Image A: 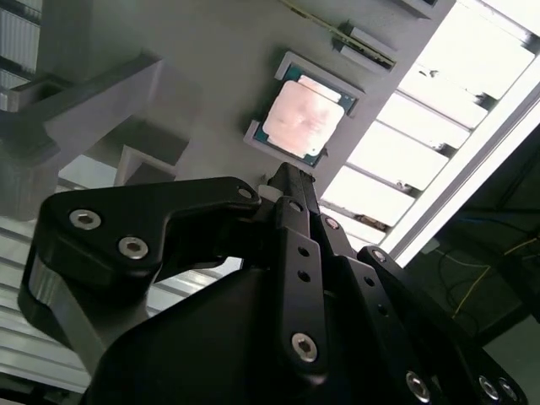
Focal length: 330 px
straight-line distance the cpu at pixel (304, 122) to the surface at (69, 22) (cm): 16.0
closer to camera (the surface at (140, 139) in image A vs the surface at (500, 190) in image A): surface at (140, 139) in image A
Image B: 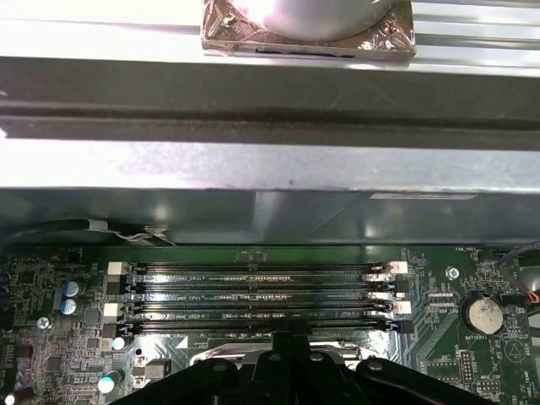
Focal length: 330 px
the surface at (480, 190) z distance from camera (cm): 4.9
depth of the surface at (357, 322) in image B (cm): 18.8
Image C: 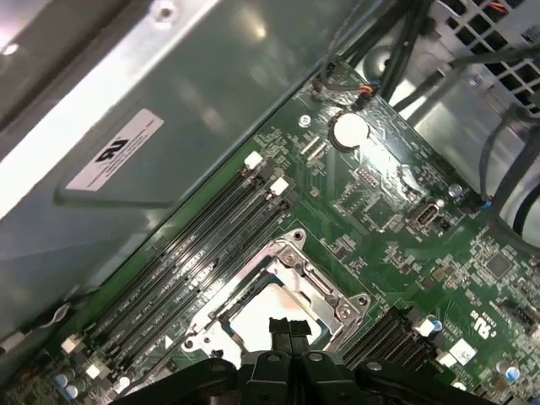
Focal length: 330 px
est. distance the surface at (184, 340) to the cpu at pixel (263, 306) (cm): 5.5
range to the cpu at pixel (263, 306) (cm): 19.7
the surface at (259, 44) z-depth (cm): 11.4
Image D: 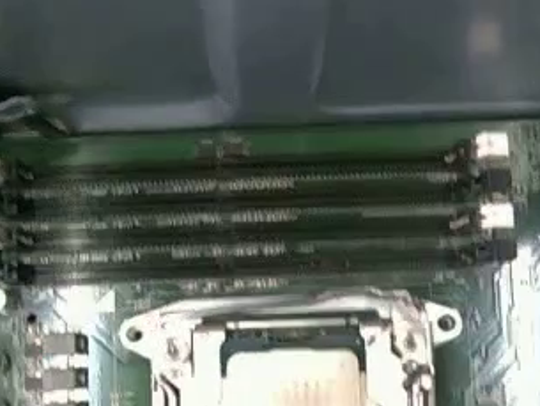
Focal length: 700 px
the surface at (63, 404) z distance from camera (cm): 20.1
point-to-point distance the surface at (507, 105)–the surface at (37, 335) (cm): 16.1
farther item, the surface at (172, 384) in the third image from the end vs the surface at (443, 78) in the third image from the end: surface at (172, 384) in the third image from the end
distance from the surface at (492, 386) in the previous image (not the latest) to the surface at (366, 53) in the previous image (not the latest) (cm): 22.6
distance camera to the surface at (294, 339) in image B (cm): 13.0
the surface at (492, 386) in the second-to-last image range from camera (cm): 20.5
